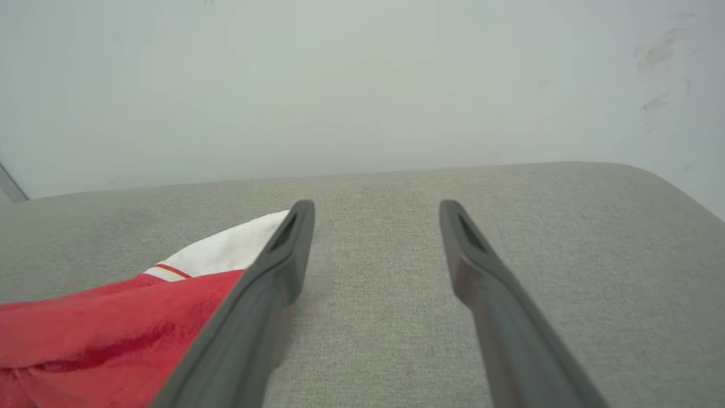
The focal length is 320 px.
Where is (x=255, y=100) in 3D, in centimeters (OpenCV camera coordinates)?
(-19.5, -19.0, 57.3)

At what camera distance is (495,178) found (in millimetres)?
409

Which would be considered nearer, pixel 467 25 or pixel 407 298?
pixel 407 298

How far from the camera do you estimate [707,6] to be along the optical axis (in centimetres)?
43.4

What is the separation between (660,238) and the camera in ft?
0.940

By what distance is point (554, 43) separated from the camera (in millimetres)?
482

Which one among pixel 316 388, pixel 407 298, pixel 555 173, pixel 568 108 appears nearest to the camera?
pixel 316 388

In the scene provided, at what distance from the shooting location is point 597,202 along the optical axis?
1.117 ft

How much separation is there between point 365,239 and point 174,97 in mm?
501

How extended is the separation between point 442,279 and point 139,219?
1.279ft

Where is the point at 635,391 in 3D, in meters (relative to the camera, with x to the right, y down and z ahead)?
(0.170, 0.118, 0.186)

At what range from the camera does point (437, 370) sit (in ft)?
0.693

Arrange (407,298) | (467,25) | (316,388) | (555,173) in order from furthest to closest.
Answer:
(467,25) → (555,173) → (407,298) → (316,388)

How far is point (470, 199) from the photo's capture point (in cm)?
36.5

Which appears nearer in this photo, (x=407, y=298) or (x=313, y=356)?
(x=313, y=356)

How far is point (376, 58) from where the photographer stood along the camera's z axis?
516mm

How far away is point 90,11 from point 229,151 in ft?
1.056

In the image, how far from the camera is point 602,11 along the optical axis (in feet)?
1.489

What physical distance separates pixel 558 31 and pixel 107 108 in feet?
2.733

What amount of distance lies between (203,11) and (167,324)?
0.505m

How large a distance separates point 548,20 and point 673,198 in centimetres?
31.7

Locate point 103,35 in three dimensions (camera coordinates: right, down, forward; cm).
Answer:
(-45.5, -29.6, 53.2)
